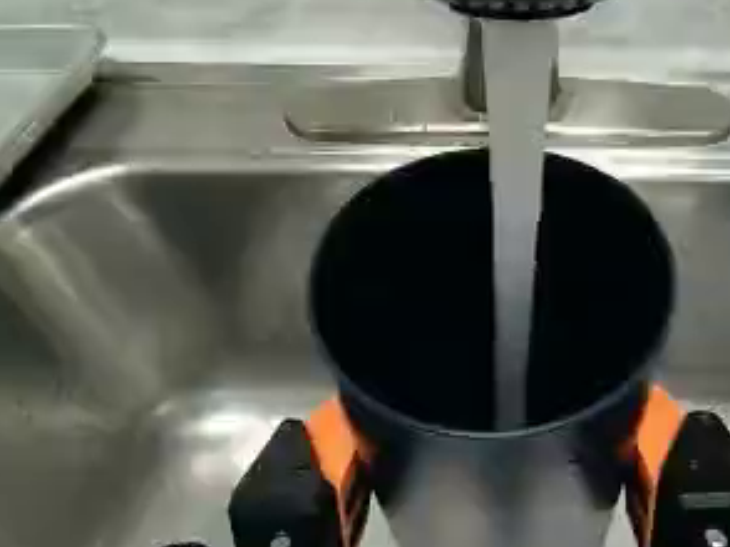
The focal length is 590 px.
- What depth does the camera see pixel (696, 279) at in centimetres? Round it.
- 33 centimeters
- What depth does the camera see pixel (299, 212) at in centimetres? Round it.
- 36 centimeters
- What depth does the camera see pixel (723, 505) at in centimetres? Round it.
- 11 centimeters
- What depth does the camera see pixel (644, 1) at in centimetres? Round it.
- 35 centimeters
- What depth does the camera see pixel (58, 324) at in centimetres? Round it.
- 38 centimeters
- What depth does the camera see pixel (23, 426) at in centimetres? Round it.
- 36 centimeters
- How far is pixel (224, 433) from where the picture was taken in centimetres? Round it.
- 45 centimeters
- If you measured straight from pixel (23, 426) to pixel (723, 505) with a ruler, what would you get in centimetres? Round it.
- 36 centimeters
